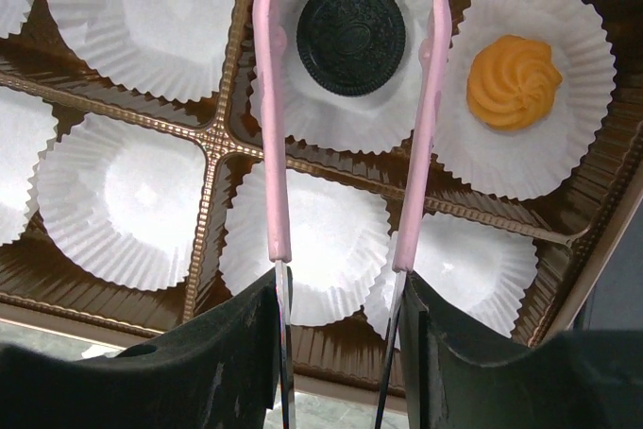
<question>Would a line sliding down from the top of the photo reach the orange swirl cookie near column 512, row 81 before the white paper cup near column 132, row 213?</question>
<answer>yes</answer>
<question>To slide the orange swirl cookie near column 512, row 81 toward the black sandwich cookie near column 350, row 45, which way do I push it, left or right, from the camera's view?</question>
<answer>left</answer>
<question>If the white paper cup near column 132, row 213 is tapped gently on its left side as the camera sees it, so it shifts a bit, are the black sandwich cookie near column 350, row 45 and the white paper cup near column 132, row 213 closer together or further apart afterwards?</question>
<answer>closer together</answer>
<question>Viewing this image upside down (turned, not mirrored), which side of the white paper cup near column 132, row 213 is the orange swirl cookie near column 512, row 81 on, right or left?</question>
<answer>left</answer>
